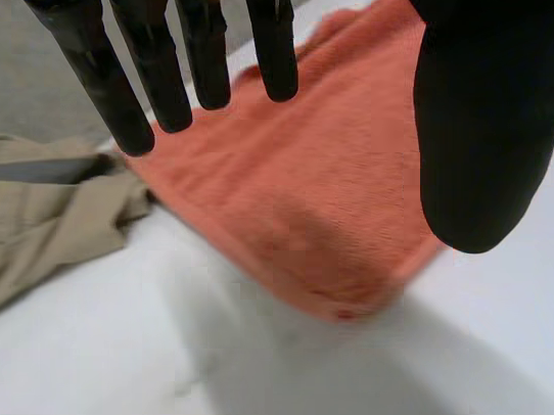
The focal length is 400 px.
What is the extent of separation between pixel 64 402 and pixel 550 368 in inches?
9.22

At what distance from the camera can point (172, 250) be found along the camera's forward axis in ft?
0.93

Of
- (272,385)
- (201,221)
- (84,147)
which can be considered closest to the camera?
(272,385)

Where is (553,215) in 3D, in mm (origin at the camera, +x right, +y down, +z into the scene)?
(127, 4, 183)

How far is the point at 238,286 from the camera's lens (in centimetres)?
22.5

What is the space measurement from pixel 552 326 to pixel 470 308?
0.092 feet

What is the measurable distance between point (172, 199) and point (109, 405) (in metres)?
0.16

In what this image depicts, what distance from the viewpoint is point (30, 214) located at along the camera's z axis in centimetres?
34.6

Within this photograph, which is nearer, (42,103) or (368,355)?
(368,355)

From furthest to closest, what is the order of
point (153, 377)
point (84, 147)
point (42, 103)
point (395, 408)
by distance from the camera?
point (42, 103) → point (84, 147) → point (153, 377) → point (395, 408)

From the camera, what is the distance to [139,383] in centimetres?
20.5

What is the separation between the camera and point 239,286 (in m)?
0.22

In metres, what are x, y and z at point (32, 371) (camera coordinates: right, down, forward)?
(-0.157, 0.105, 0.254)

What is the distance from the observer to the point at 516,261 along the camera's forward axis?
0.566ft

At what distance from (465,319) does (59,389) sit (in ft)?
0.73

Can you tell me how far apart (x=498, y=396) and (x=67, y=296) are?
0.943 ft

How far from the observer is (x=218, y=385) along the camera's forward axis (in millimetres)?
182

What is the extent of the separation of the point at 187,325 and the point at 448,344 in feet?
0.44

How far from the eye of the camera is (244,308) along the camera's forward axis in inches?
8.29

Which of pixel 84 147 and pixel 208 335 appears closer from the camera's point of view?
pixel 208 335

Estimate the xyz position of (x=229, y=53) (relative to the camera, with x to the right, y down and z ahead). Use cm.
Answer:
(-8.6, -27.9, 72.4)

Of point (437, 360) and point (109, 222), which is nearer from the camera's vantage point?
point (437, 360)

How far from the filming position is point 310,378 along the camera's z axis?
0.17 m
